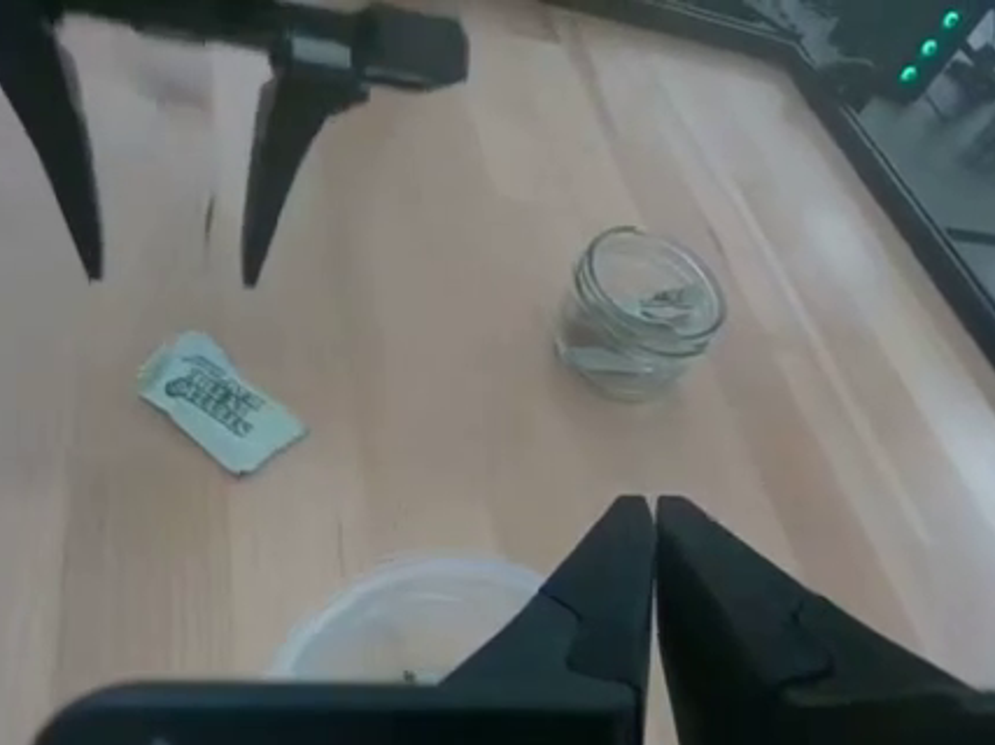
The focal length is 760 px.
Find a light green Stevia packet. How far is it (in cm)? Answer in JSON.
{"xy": [231, 417], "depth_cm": 27.7}
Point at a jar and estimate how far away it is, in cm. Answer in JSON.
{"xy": [646, 303], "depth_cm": 34.5}
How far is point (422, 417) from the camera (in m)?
0.312
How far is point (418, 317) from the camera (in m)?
0.344
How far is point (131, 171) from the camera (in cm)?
33.1
